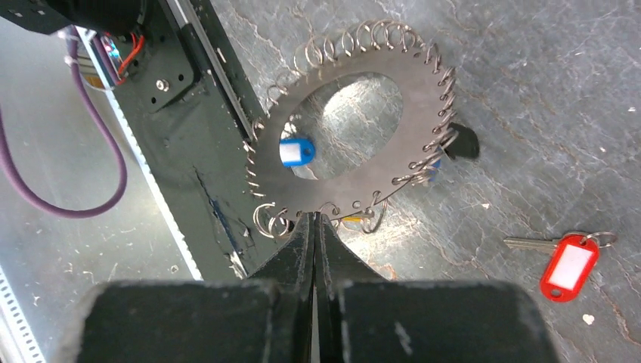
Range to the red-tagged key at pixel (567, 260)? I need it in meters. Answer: I'd estimate 0.211 m.
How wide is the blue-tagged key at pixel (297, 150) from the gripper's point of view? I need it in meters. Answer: About 0.028 m, judging by the image.
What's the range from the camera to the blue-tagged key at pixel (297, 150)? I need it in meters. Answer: 0.257 m.
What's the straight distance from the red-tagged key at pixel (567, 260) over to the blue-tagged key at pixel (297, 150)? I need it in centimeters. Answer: ~20.0 cm
